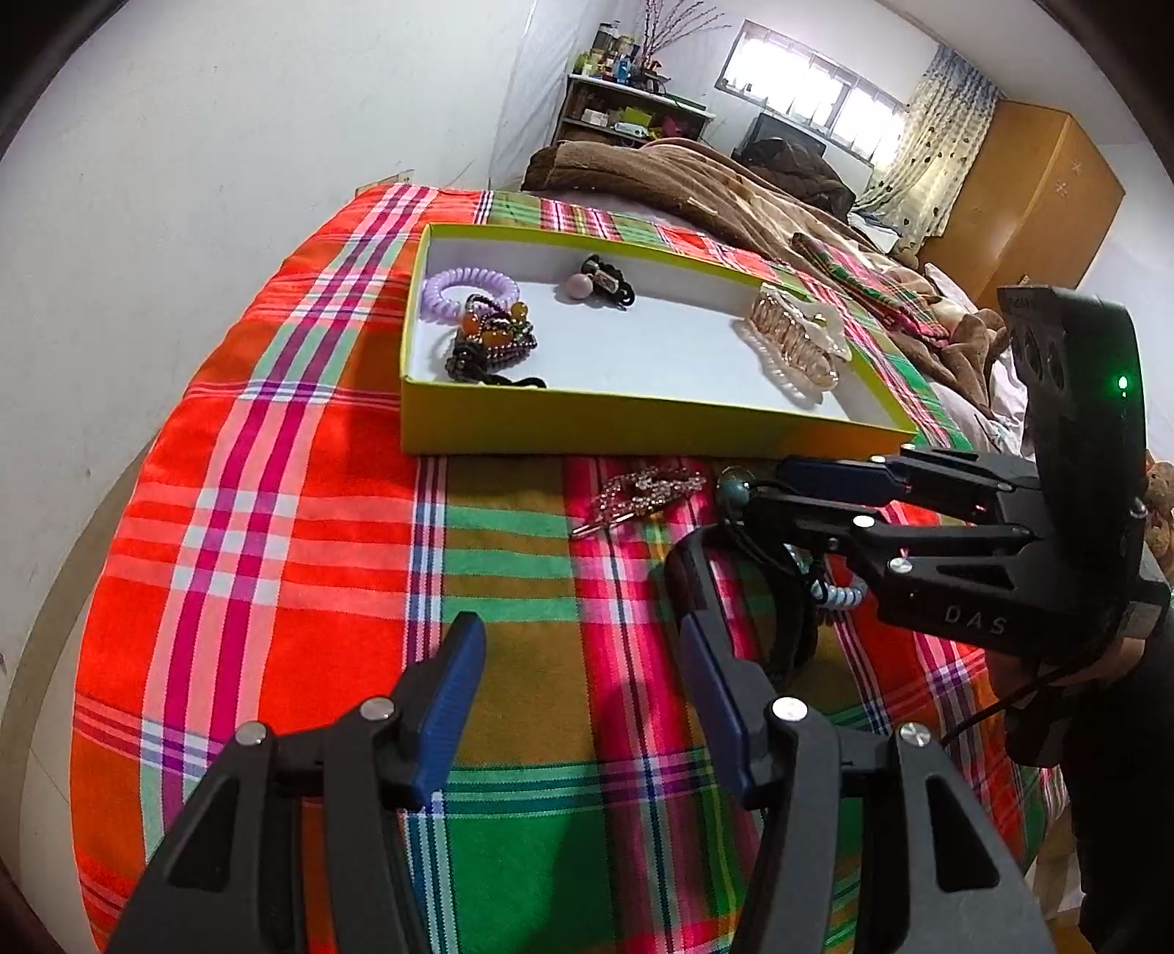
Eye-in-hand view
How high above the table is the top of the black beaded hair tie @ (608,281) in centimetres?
2.2 cm.
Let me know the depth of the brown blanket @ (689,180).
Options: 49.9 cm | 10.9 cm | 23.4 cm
49.9 cm
